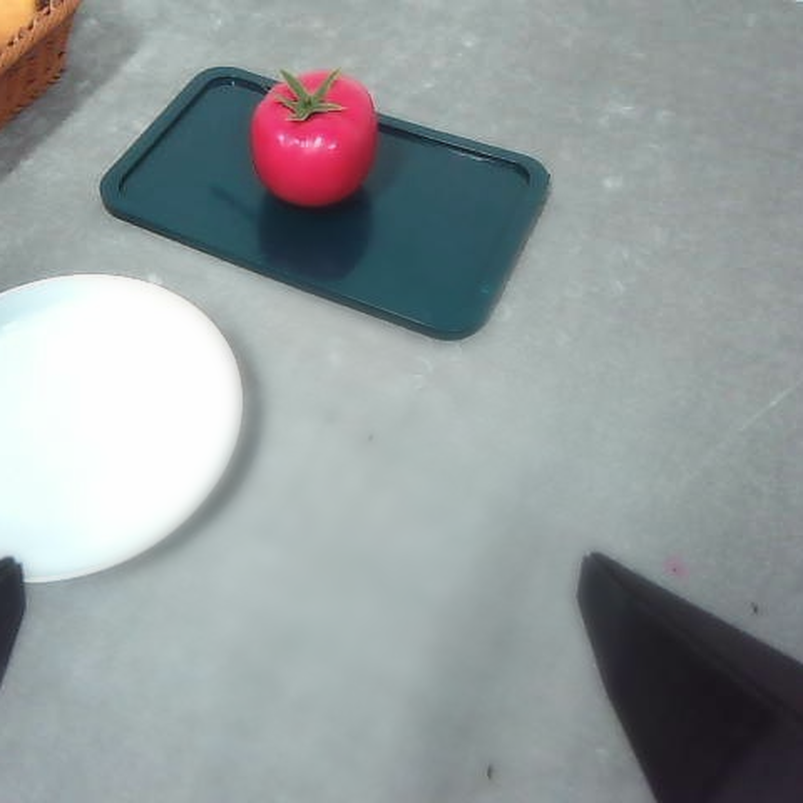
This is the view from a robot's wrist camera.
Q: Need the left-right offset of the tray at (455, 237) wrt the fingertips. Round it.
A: Seen from the wrist camera, the tray at (455, 237) is offset from the fingertips by 4 in right.
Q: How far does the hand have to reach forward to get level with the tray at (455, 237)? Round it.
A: The axial distance from the jaws to the tray at (455, 237) is 15 in.
